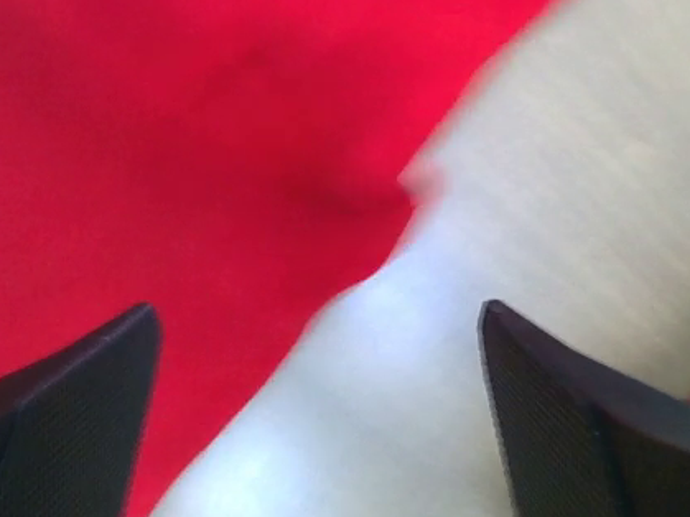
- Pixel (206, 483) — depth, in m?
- 0.267 meters
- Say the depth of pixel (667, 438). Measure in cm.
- 7.2 centimeters
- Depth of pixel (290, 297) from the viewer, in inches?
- 10.0 inches
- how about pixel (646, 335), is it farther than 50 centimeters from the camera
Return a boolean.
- false
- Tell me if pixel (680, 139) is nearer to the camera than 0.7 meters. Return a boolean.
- true
